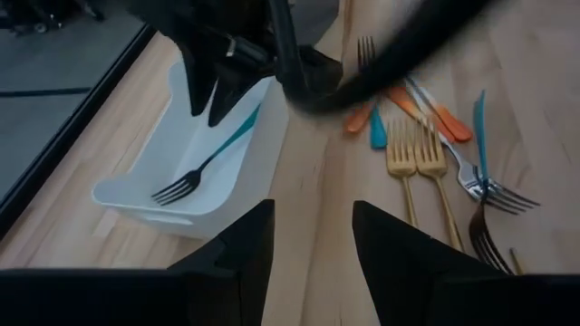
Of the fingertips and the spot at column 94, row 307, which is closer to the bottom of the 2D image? the spot at column 94, row 307
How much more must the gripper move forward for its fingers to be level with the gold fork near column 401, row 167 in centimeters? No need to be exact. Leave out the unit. 17
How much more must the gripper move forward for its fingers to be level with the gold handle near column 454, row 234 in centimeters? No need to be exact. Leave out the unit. 11
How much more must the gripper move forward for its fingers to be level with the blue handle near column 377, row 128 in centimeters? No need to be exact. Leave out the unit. 22
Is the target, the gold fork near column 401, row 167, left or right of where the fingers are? right
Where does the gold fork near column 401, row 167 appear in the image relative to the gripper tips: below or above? above
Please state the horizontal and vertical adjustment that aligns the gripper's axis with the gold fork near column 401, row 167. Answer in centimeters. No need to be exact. 10 right, 4 down
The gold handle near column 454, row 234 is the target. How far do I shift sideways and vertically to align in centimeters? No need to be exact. 12 right, 8 down
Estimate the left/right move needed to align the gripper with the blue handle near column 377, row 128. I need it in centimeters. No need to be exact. 8 right
